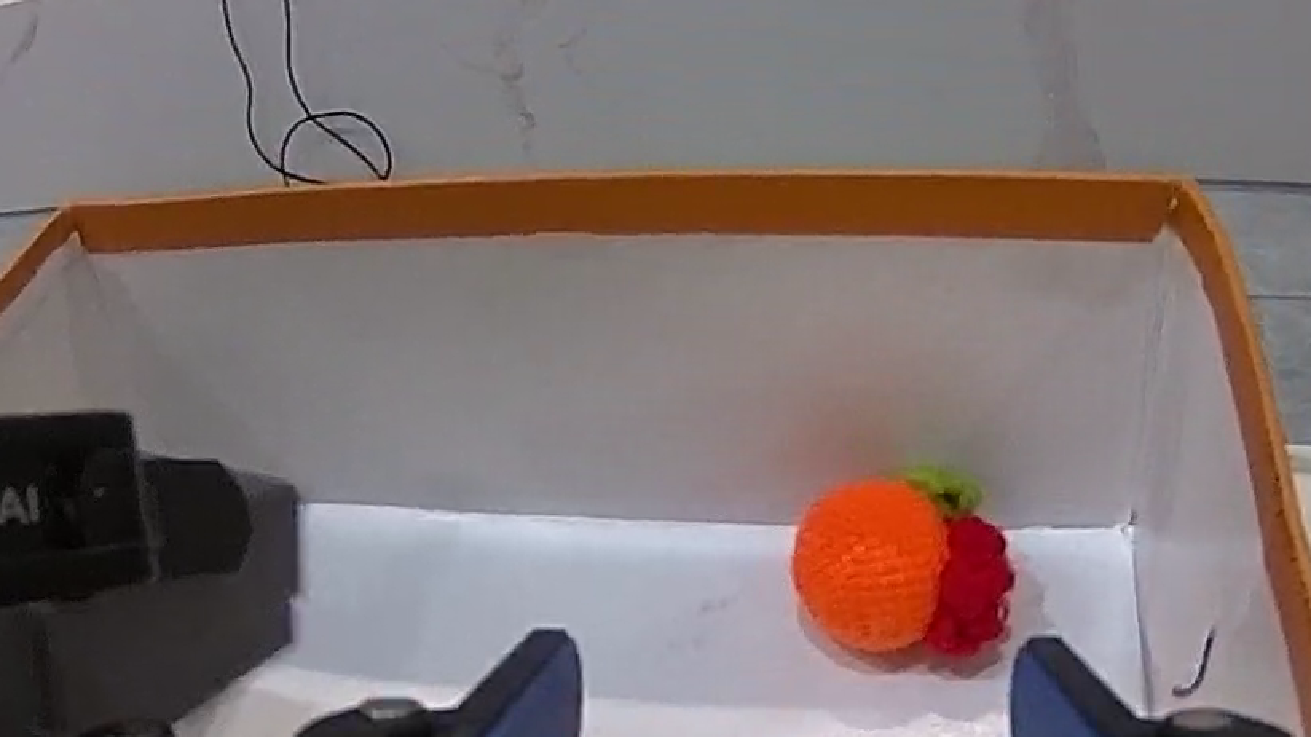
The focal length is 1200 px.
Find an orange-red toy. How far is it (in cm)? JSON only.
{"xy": [900, 565], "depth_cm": 27.5}
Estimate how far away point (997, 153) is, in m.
1.205
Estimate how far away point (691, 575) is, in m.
0.319
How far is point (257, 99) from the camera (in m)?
1.219
